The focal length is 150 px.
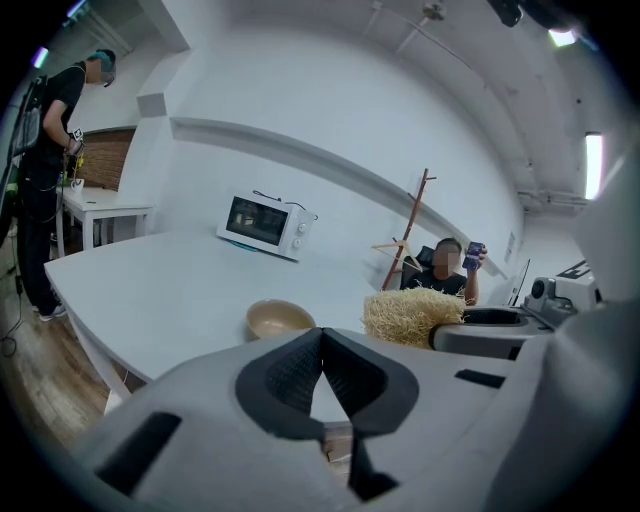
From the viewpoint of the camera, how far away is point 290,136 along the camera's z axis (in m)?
0.872

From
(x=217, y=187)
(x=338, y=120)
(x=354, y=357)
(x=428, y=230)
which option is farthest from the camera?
(x=428, y=230)

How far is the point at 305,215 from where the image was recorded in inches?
26.45

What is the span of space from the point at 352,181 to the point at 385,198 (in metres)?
0.327

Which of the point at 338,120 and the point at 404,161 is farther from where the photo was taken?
the point at 404,161

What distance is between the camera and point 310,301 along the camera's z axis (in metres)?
0.426

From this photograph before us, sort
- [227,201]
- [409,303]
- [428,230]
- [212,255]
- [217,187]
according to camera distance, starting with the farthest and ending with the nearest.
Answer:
1. [428,230]
2. [217,187]
3. [227,201]
4. [212,255]
5. [409,303]

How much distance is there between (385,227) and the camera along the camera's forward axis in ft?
4.141

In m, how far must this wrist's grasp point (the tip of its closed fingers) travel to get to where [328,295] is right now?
0.405

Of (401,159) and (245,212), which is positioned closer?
(245,212)

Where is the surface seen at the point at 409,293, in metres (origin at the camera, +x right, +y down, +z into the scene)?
(0.077, 0.033, 0.117)

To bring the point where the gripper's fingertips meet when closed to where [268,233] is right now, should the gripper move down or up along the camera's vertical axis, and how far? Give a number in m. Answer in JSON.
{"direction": "up", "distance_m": 0.157}

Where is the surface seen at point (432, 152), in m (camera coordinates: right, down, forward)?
(1.029, -0.953, 1.036)

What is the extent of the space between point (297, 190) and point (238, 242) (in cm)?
65.4

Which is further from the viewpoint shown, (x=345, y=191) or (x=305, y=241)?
(x=345, y=191)

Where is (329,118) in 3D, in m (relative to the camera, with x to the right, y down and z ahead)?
(0.065, -1.005, 0.875)

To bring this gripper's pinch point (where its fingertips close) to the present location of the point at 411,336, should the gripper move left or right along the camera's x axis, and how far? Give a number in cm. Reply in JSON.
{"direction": "right", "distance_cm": 6.8}

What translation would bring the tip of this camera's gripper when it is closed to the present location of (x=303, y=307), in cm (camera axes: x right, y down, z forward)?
(-5.3, 8.3, 27.4)

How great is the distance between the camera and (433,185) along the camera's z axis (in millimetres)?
1106

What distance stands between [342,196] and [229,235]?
2.876 ft

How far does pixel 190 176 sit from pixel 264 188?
67.8 centimetres

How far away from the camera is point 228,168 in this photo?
982 millimetres

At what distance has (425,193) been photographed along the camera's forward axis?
3.639ft

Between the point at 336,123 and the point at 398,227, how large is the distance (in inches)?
39.58

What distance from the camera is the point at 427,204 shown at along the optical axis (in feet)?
3.714

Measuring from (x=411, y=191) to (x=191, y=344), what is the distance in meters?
1.478

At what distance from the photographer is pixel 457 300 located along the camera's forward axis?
0.313 feet
